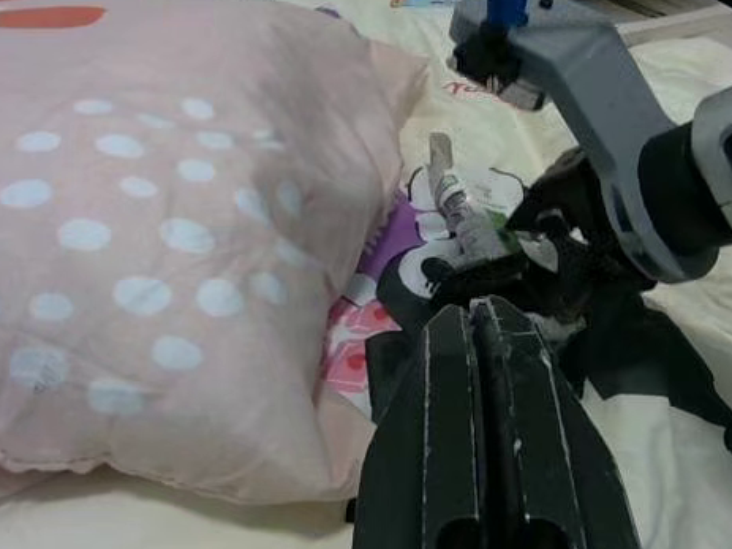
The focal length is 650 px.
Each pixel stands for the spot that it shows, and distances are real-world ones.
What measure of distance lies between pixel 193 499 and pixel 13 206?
0.113 meters

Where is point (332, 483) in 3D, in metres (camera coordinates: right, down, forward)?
(-0.010, 0.066, 0.210)

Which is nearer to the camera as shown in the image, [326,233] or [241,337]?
[241,337]

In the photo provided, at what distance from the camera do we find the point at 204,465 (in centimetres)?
20.7

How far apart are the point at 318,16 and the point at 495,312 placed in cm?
38.6

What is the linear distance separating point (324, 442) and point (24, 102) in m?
0.168

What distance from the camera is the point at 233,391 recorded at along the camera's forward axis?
0.204 metres

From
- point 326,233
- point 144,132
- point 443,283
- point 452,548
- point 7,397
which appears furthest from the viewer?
point 443,283

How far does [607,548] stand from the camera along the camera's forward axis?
2.50 inches

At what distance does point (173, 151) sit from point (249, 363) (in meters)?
0.088

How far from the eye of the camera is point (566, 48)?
223 millimetres

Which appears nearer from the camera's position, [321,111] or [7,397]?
[7,397]

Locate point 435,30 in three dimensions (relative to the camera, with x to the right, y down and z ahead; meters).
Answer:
(0.069, -0.242, 0.633)

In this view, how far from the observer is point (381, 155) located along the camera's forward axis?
34.8 centimetres

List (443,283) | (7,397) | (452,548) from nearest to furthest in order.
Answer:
1. (452,548)
2. (7,397)
3. (443,283)

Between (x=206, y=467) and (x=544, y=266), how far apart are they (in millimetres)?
162

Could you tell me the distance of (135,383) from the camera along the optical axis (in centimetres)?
20.2

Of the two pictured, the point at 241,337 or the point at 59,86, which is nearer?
the point at 241,337

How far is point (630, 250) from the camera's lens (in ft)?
0.769

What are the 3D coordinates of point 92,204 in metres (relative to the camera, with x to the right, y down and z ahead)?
(-0.089, -0.023, 0.220)

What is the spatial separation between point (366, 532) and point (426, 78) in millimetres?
484

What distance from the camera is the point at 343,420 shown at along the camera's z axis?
23.1 cm

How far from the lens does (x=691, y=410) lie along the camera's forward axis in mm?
267
